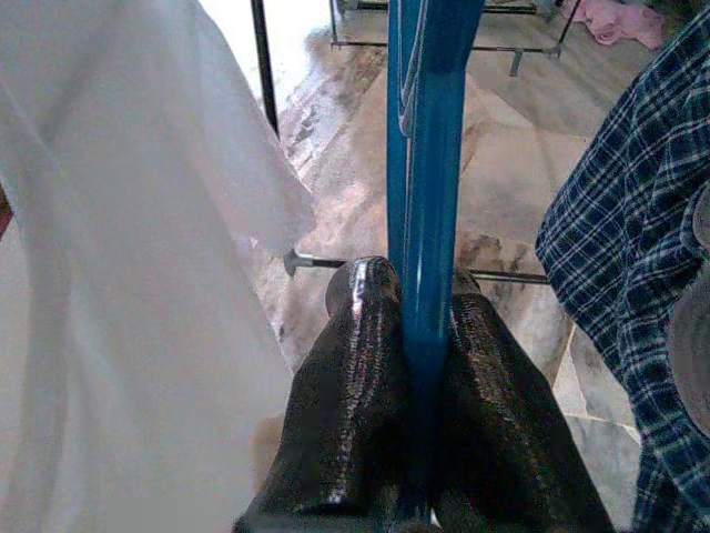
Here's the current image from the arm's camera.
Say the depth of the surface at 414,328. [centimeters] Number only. 6
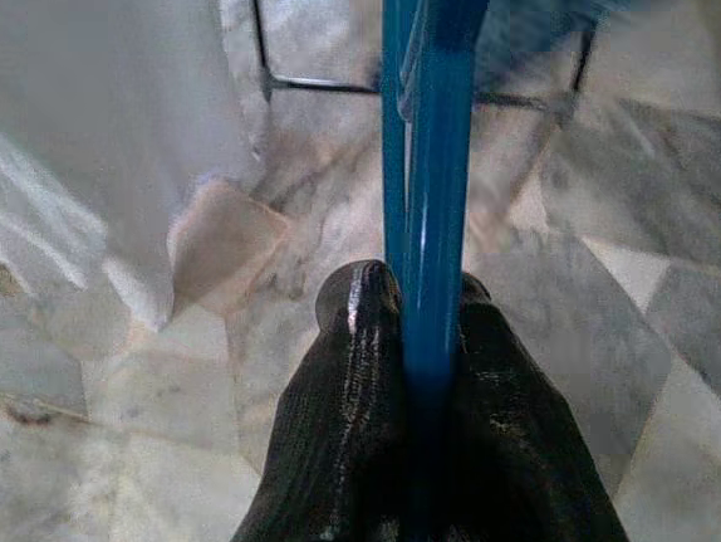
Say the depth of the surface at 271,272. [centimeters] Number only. 86
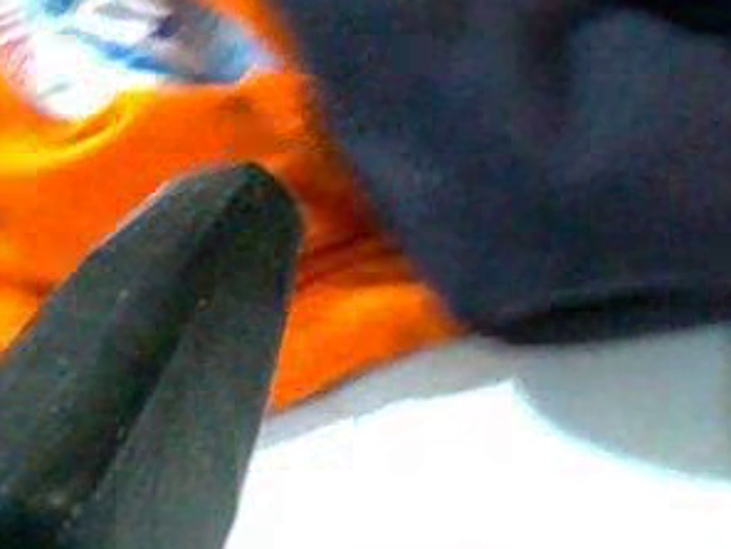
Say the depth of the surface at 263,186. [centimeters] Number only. 9
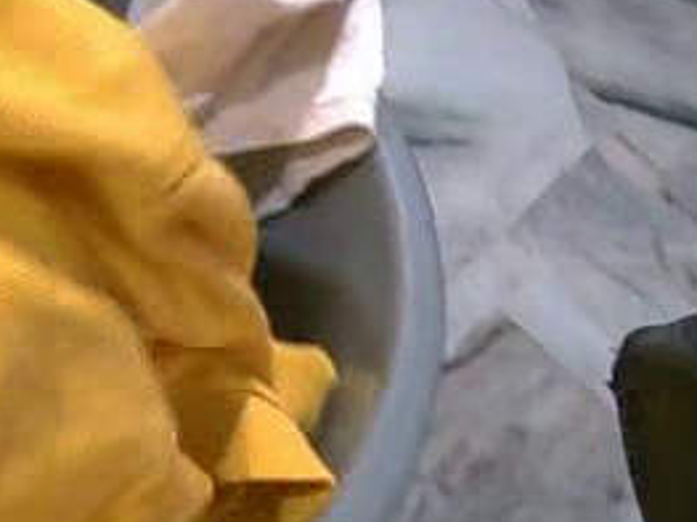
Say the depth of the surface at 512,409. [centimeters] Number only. 113
